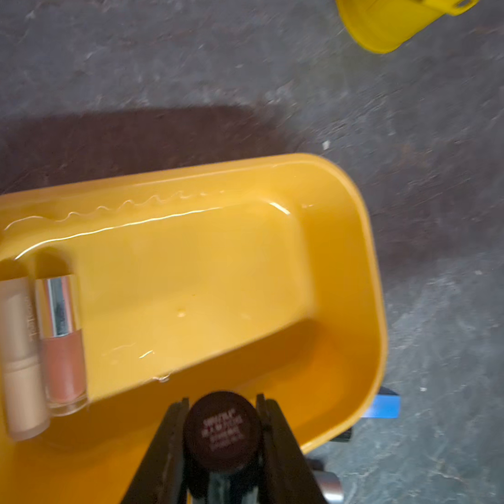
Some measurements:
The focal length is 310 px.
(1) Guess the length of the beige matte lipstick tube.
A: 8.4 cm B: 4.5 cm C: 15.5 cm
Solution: A: 8.4 cm
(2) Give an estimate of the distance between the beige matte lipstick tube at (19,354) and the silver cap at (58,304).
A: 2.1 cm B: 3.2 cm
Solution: B: 3.2 cm
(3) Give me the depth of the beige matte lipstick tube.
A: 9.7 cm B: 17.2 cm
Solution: B: 17.2 cm
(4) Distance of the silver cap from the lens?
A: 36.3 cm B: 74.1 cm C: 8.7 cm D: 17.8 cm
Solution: D: 17.8 cm
